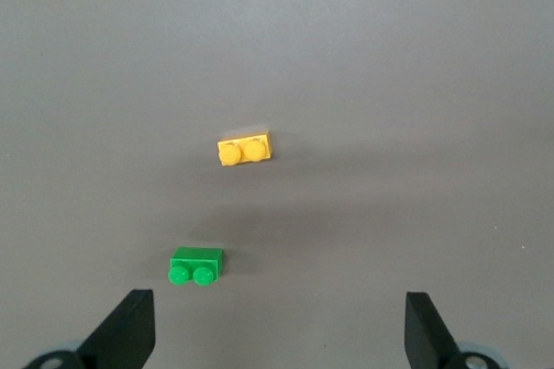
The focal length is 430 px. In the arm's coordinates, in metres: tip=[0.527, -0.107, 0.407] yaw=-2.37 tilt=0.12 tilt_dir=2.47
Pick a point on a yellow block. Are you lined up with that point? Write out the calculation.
Yellow block: pixel (253, 148)
Going straight down, the gripper lands at: (296, 122)
Gap right in the image ~ -0.053 m
Gap up in the image ~ -0.024 m
Image right, in the arm's axes = (cos(yaw), sin(yaw)) = (cos(-2.37), sin(-2.37)) = (-0.717, -0.697)
Image up, in the arm's axes = (-sin(yaw), cos(yaw)) = (0.697, -0.717)
Move = gap right * image right + gap up * image up = -0.053 * (-0.717, -0.697) + (-0.024) * (0.697, -0.717) = (0.021, 0.054) m
New position = tip + move = (0.527, -0.107) + (0.021, 0.054) = (0.548, -0.053) m
Length of the move = sqrt(0.021**2 + 0.054**2) = 0.058 m
Lined up (within 0.02 m)? 0.058 >= 0.02, so no
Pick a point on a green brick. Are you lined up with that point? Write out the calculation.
Green brick: pixel (199, 266)
Going straight down, the gripper lands at: (296, 122)
Gap right in the image ~ -0.131 m
Gap up in the image ~ -0.181 m
Image right, in the arm's axes = (cos(yaw), sin(yaw)) = (cos(-2.37), sin(-2.37)) = (-0.717, -0.697)
Image up, in the arm's axes = (-sin(yaw), cos(yaw)) = (0.697, -0.717)
Move = gap right * image right + gap up * image up = -0.131 * (-0.717, -0.697) + (-0.181) * (0.697, -0.717) = (-0.032, 0.221) m
New position = tip + move = (0.527, -0.107) + (-0.032, 0.221) = (0.495, 0.114) m
Length of the move = sqrt((-0.032)**2 + 0.221**2) = 0.223 m
Lined up (within 0.02 m)? 0.223 >= 0.02, so no
